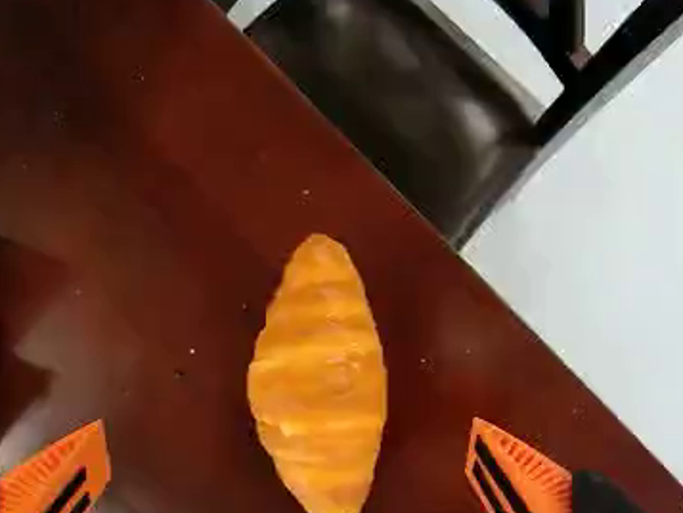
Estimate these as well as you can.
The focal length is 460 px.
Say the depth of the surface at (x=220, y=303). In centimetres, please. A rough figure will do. 25 cm
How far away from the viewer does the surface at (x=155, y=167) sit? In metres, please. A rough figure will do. 0.26 m
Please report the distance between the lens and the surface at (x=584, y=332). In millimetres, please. 920 mm
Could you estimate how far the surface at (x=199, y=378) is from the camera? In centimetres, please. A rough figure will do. 24 cm
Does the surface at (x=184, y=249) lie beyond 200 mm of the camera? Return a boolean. true
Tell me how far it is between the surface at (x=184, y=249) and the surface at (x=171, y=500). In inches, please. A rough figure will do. 6 in
